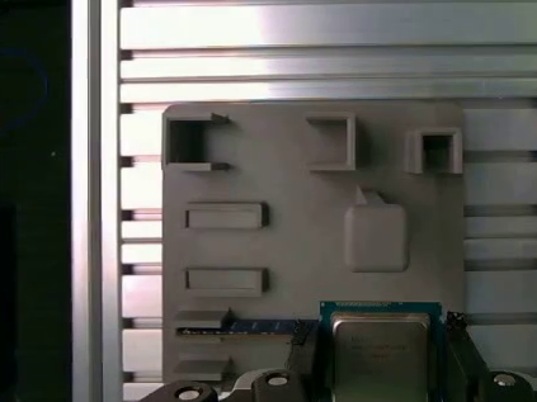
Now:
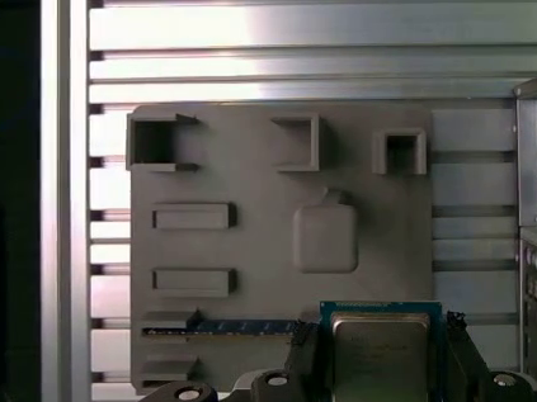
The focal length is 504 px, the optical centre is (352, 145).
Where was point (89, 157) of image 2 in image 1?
[120, 157]
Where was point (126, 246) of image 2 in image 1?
[157, 246]
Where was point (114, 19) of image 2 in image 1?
[144, 18]
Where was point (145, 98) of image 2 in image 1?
[174, 97]
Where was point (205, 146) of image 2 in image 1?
[235, 146]
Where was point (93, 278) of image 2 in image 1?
[124, 277]
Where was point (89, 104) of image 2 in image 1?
[120, 104]
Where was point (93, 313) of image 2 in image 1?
[124, 313]
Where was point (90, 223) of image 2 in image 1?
[121, 223]
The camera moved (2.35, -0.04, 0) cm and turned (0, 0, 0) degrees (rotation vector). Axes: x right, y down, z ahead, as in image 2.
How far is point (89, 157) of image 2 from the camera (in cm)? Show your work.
Same point in image 1: (120, 157)
Lens distortion: small
Corrected for the turn = (120, 157) rotated by (0, 0, 0) degrees = (120, 157)
Parallax in x = 120 - 89 = 31 px
Pixels from centre = 120 - 352 = -232 px
Depth = (focal length * move right - pixels from centre * move ahead) / parallax = (504 * 2.35 - (-232) * 0) / 31 = (1184.4 - 0) / 31 = 1184.4 / 31 = 38.2 cm
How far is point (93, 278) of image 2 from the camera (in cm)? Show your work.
Same point in image 1: (124, 277)
Lens distortion: small
Corrected for the turn = (124, 277) rotated by (0, 0, 0) degrees = (124, 277)
Parallax in x = 124 - 93 = 31 px
Pixels from centre = 124 - 352 = -228 px
Depth = (focal length * move right - pixels from centre * move ahead) / parallax = (504 * 2.35 - (-228) * 0) / 31 = (1184.4 - 0) / 31 = 1184.4 / 31 = 38.2 cm
